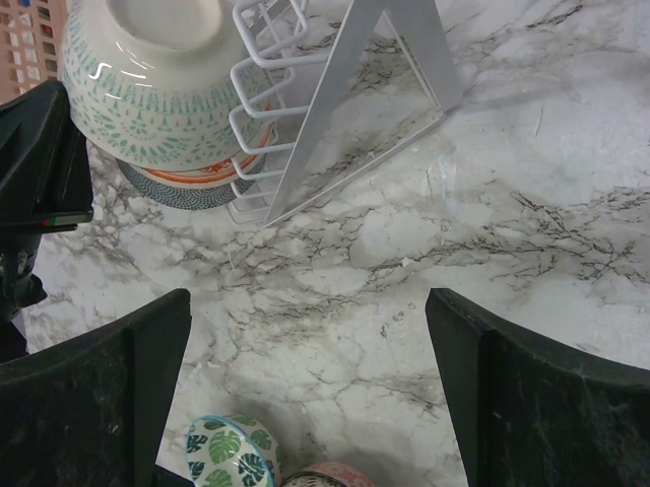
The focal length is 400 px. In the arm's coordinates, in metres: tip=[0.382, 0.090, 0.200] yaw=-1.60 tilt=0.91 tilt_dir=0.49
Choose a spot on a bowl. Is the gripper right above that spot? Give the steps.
Bowl: pixel (234, 451)
Where the gripper would land: (443, 243)
Gap right in the picture ≈ -0.225 m
Gap up in the picture ≈ -0.249 m
Picture right, in the arm's axes = (cos(yaw), sin(yaw)) = (cos(-1.60), sin(-1.60)) = (-0.029, -1.000)
Picture up, in the arm's axes = (-sin(yaw), cos(yaw)) = (1.000, -0.029)
Move = gap right × picture right + gap up × picture up = -0.225 × (-0.029, -1.000) + (-0.249) × (1.000, -0.029) = (-0.242, 0.232) m
Target = tip + move = (0.382, 0.090) + (-0.242, 0.232) = (0.140, 0.322) m
Length of the move = √((-0.242)² + 0.232²) = 0.335 m
Lined up (within 0.02 m)? 0.335 ≥ 0.02, so no
